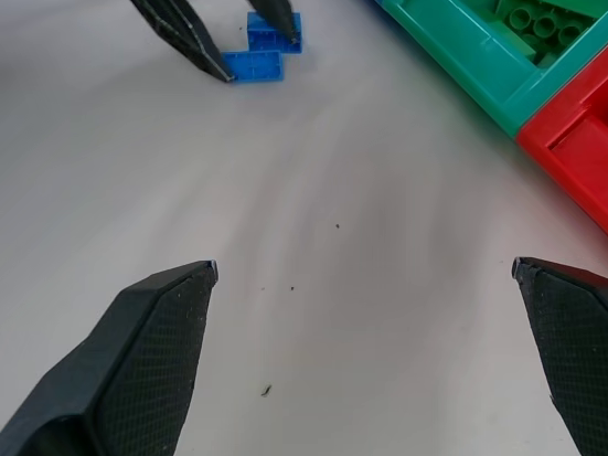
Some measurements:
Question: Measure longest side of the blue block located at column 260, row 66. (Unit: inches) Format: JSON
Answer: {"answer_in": 1.1}

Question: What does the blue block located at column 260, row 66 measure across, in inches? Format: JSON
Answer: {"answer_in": 0.6}

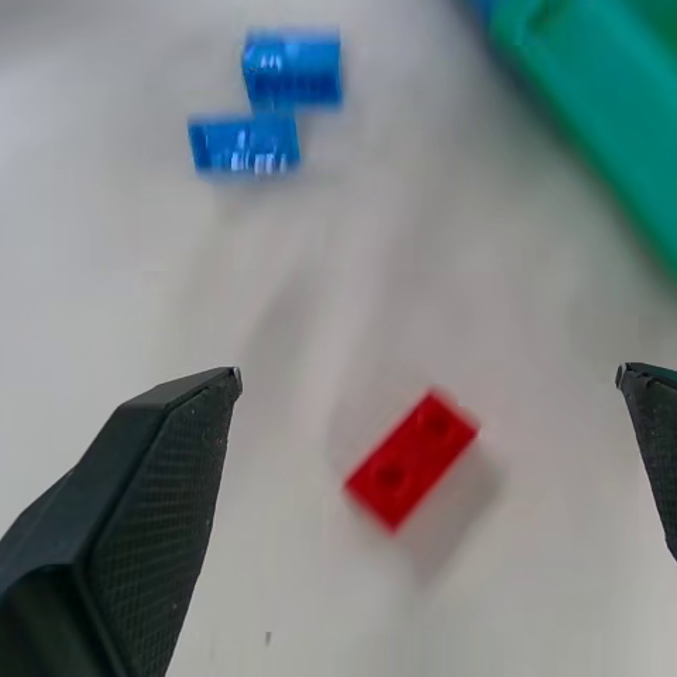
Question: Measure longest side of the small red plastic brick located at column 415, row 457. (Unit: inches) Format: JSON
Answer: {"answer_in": 1.3}

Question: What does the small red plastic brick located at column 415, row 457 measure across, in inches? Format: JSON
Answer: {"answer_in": 0.6}

